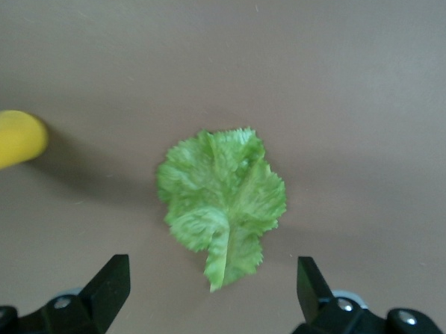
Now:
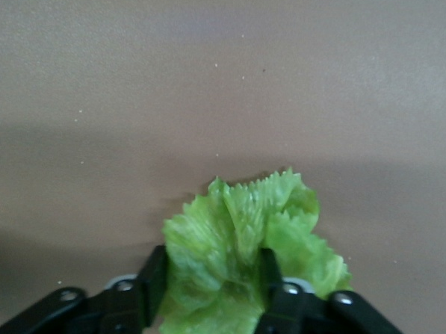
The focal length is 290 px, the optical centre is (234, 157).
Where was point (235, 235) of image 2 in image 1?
[212, 158]
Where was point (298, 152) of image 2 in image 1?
[254, 115]
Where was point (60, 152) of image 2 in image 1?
[118, 100]
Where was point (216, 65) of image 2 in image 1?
[211, 59]
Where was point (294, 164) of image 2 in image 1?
[251, 122]
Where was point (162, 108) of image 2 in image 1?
[177, 81]
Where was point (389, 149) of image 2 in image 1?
[310, 120]
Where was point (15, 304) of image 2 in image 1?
[85, 184]
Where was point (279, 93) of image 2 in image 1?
[246, 79]
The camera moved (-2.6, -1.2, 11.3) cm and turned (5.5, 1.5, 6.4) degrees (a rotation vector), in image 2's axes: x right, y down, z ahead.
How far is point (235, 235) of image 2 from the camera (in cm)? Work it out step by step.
Same point in image 1: (212, 158)
Lens distortion: small
Without the rotation = (212, 158) rotated by (-5.5, -1.5, -6.4) degrees = (206, 189)
Shift in y = 189 - 235 = -46 px
Pixels from centre = 189 - 157 = 32 px
Depth = (focal length × move down - pixels from centre × move ahead) / shift = (290 × (-1.2) - 32 × 11.3) / (-46) = (-348 - 361.6) / (-46) = -709.6 / (-46) = 15.4 cm
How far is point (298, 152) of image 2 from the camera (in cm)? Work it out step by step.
Same point in image 1: (254, 115)
Lens distortion: small
Without the rotation = (254, 115) rotated by (-5.5, -1.5, -6.4) degrees = (243, 142)
Shift in x = 243 - 298 = -55 px
Pixels from centre = 243 - 234 = 9 px
Depth = (focal length × move right - pixels from centre × move ahead) / shift = (290 × (-2.6) - 9 × 11.3) / (-55) = (-754 - 101.7) / (-55) = -855.7 / (-55) = 15.6 cm
